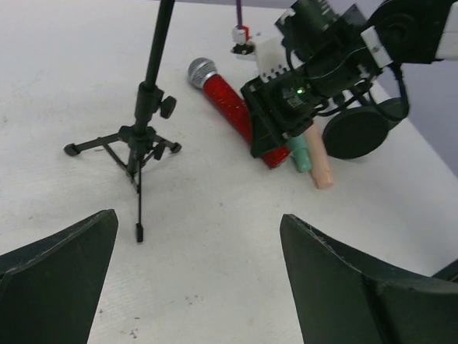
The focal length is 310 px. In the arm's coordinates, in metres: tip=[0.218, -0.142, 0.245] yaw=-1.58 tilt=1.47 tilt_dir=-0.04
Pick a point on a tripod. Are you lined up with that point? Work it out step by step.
Tripod: pixel (147, 145)
Going straight down, the gripper lands at: (133, 309)
Gap right in the image: about -0.019 m, after correcting for the viewing angle (in raw pixels, the point is right of the landing spot)
Gap up in the image: about 0.153 m
Image right, in the arm's axes = (cos(yaw), sin(yaw)) = (cos(-1.58), sin(-1.58)) = (-0.009, -1.000)
Image up, in the arm's axes = (-sin(yaw), cos(yaw)) = (1.000, -0.009)
Move = gap right * image right + gap up * image up = -0.019 * (-0.009, -1.000) + 0.153 * (1.000, -0.009) = (0.153, 0.018) m
Goal = tip + move = (0.218, -0.142) + (0.153, 0.018) = (0.371, -0.124) m
Distance to move = sqrt(0.153^2 + 0.018^2) = 0.154 m
Lined up (within 0.02 m)? 0.154 >= 0.02, so no
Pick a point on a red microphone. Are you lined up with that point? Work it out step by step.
Red microphone: pixel (204, 76)
Going straight down, the gripper lands at: (133, 309)
Gap right in the image: about 0.058 m
Gap up in the image: about 0.363 m
Image right, in the arm's axes = (cos(yaw), sin(yaw)) = (cos(-1.58), sin(-1.58)) = (-0.009, -1.000)
Image up, in the arm's axes = (-sin(yaw), cos(yaw)) = (1.000, -0.009)
Move = gap right * image right + gap up * image up = 0.058 * (-0.009, -1.000) + 0.363 * (1.000, -0.009) = (0.362, -0.061) m
Goal = tip + move = (0.218, -0.142) + (0.362, -0.061) = (0.580, -0.203) m
Distance to move = sqrt(0.362^2 + (-0.061)^2) = 0.367 m
Lined up (within 0.02 m)? 0.367 >= 0.02, so no
